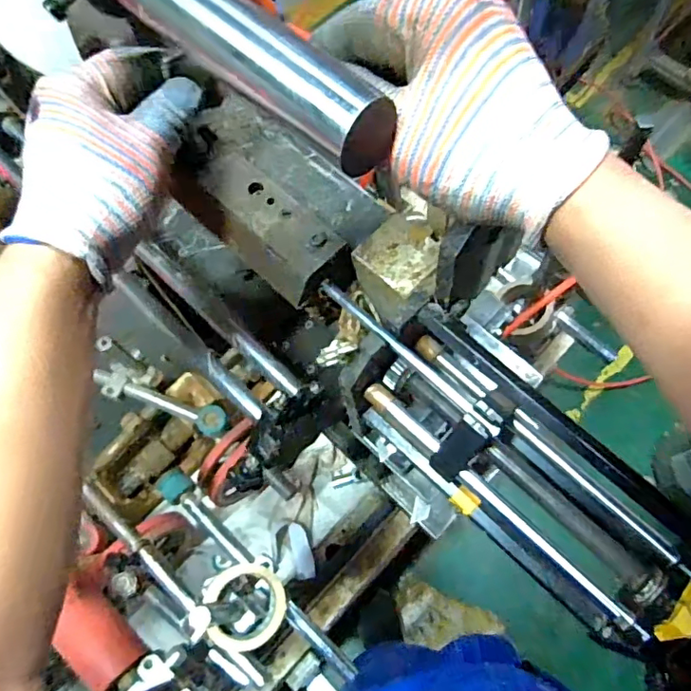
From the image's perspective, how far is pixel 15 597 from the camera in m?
0.284

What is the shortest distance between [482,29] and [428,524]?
0.490 m

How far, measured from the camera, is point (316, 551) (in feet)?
3.463

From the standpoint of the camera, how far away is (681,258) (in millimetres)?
218

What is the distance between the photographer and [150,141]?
322mm

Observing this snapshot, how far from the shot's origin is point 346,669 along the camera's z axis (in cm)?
72.6

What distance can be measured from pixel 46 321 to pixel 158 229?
0.304 m

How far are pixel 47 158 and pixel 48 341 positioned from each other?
9.5 centimetres

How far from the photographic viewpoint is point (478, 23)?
0.226 m

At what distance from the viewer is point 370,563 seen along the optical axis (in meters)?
1.083

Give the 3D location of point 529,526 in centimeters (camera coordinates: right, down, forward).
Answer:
(11.8, 11.6, 33.1)

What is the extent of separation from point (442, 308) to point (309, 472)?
81.2 centimetres

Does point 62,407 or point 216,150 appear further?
point 216,150

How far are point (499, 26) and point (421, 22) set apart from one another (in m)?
0.032

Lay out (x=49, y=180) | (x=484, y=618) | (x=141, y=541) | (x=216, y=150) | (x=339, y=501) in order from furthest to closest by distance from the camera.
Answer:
(x=484, y=618) → (x=339, y=501) → (x=141, y=541) → (x=216, y=150) → (x=49, y=180)

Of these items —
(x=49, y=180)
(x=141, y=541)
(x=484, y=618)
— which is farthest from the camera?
(x=484, y=618)

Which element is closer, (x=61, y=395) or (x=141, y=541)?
(x=61, y=395)

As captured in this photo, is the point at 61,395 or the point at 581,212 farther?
the point at 61,395

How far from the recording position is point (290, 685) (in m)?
1.062

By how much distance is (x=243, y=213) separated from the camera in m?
0.373

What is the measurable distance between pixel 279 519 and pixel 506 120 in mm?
974

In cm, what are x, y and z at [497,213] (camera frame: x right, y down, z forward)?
(7.0, -6.0, 24.7)

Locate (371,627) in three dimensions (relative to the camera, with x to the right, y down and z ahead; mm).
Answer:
(68, 730, 1348)
